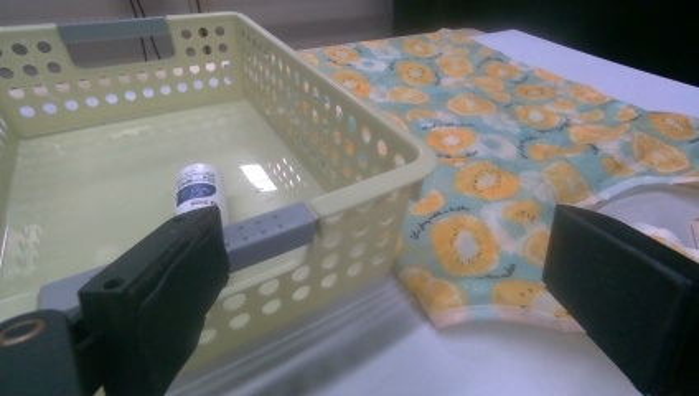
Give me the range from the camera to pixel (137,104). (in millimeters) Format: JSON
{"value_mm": 329}
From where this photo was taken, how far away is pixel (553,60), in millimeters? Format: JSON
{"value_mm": 522}
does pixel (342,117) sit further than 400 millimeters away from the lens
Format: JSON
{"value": false}
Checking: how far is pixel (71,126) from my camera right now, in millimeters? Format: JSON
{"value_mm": 311}
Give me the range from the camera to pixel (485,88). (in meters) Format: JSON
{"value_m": 0.423}
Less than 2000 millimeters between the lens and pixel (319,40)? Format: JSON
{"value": true}
